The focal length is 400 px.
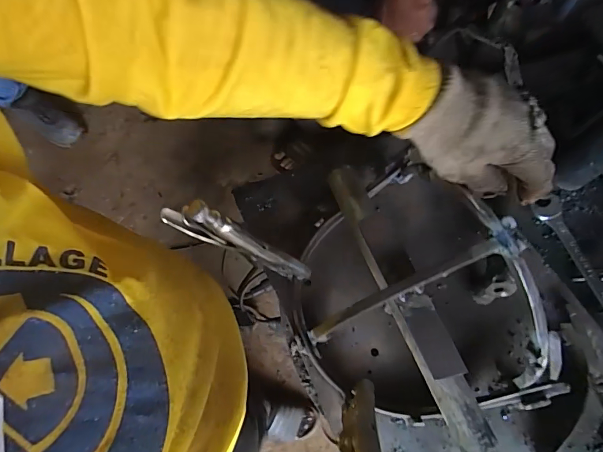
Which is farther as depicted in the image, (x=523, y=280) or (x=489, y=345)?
(x=489, y=345)

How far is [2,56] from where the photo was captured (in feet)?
0.641

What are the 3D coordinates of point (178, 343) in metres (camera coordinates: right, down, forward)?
(-0.080, 0.076, 0.261)

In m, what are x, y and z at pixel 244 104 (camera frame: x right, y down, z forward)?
(-0.042, -0.091, 0.299)

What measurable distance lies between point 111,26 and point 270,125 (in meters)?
1.125

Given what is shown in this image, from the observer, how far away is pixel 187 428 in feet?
0.819

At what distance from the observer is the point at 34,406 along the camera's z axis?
19.2 cm

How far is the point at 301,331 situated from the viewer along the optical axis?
402mm

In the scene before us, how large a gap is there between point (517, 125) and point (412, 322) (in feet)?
0.578

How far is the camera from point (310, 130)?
128.8 cm

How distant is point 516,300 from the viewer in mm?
427

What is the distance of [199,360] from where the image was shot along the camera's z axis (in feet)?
0.897

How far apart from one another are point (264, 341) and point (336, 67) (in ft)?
3.481

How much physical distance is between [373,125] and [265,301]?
1.045 meters

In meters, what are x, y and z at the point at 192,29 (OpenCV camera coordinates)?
(-0.067, -0.120, 0.247)

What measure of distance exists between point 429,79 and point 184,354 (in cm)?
26.1

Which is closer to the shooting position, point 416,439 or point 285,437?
point 416,439

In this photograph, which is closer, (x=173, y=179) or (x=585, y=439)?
(x=585, y=439)

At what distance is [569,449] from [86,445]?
41.1 centimetres

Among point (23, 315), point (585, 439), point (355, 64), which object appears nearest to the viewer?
point (23, 315)

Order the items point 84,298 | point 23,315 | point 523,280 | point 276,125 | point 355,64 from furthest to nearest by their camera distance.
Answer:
point 276,125
point 523,280
point 355,64
point 84,298
point 23,315

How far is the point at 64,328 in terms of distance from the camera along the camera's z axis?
213mm

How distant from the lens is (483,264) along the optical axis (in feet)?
1.361
